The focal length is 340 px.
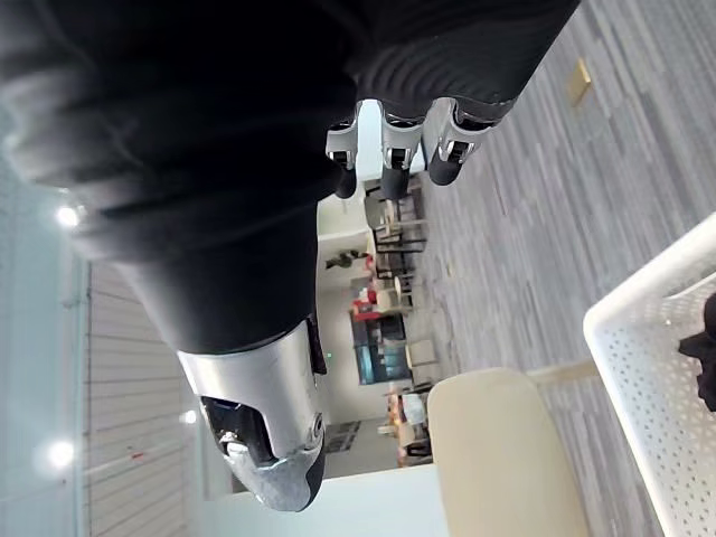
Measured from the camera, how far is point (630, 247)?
0.930 m

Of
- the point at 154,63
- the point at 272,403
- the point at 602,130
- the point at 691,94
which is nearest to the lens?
the point at 154,63

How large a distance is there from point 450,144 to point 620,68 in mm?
1065

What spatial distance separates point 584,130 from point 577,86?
13.3cm

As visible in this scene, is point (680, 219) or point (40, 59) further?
point (680, 219)

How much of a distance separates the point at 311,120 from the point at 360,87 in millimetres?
44

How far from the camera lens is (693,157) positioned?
71.9 cm

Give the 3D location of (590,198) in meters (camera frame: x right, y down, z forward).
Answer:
(0.753, -0.255, 1.051)

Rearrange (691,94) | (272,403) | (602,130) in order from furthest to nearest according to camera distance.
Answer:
(602,130), (691,94), (272,403)

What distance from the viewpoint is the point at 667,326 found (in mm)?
361

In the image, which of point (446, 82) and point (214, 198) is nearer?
point (214, 198)

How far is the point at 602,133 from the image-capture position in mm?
960

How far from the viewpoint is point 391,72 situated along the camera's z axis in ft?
0.265

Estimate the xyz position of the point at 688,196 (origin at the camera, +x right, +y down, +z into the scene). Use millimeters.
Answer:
(766, -189, 748)

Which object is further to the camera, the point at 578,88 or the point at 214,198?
the point at 578,88

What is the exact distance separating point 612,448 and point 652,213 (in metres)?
0.776

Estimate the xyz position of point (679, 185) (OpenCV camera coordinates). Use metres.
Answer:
(0.760, -0.219, 0.763)

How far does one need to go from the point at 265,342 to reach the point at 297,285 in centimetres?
1.2

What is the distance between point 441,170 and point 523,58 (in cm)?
10.4

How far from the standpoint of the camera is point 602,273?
41.13 inches

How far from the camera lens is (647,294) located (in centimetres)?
31.6

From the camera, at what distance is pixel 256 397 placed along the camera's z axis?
0.066 metres

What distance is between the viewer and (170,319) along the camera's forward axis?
0.057 metres
